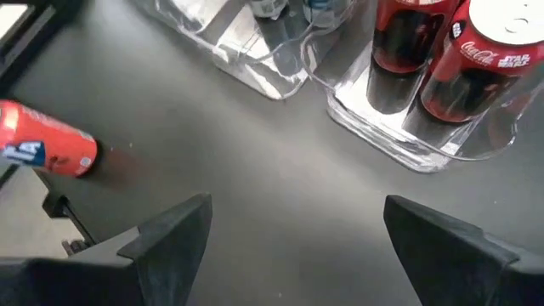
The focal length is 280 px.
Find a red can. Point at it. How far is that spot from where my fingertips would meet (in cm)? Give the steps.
Where the fingertips would meet: pixel (299, 202), depth ≈ 10.9 cm
Red can: pixel (47, 149), depth ≈ 32.5 cm
Forward = object depth - fingertip depth = 32.5 - 10.9 = 21.6 cm
Right of the fingertips ≈ -27.9 cm
Down from the fingertips ≈ -2.6 cm
Distance = √(forward² + right² + down²) = √(21.6² + (-27.9)² + (-2.6)²) = 35.4 cm
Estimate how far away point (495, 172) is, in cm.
26.8
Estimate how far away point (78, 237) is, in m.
0.37
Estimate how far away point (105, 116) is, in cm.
41.8
